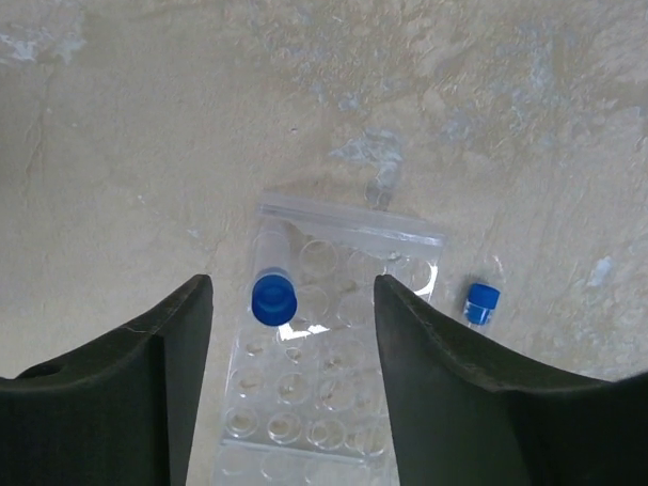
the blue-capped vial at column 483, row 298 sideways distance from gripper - right: 8.7 cm
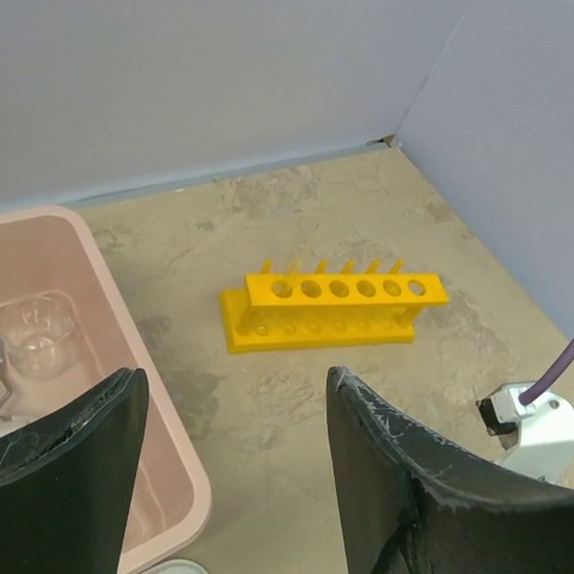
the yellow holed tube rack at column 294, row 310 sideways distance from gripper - right: 4.0 cm
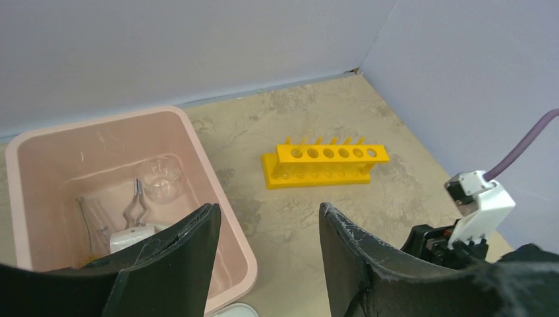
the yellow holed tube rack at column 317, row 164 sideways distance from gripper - right: 7.0 cm
